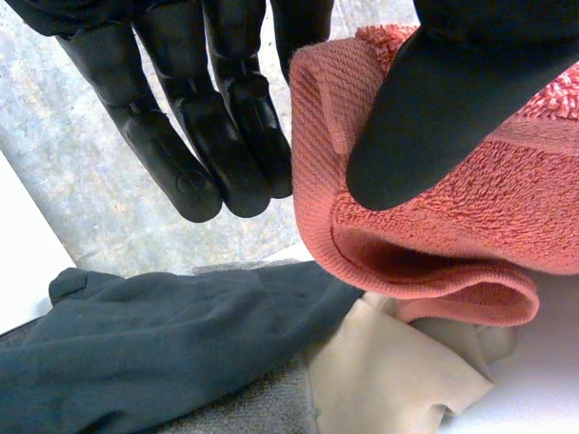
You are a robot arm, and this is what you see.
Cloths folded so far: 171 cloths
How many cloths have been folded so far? So far, 171 cloths have been folded.
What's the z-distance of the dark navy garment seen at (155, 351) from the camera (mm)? 232
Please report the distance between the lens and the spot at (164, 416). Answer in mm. 225
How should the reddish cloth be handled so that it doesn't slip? Pinch it firmly through its folded layers and move it slowly so the loose end doesn't drag.
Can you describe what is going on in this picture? A black robotic hand is at a coral-red terry cloth that looks like a towel, with its thumb over the fabric. Below it are other pieces of cloth in dark, beige and grey tones. A mottled grey surface shows in the background.
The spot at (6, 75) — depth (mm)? 522
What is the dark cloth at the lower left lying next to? It is lying next to a beige piece of fabric.
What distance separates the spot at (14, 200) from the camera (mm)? 536
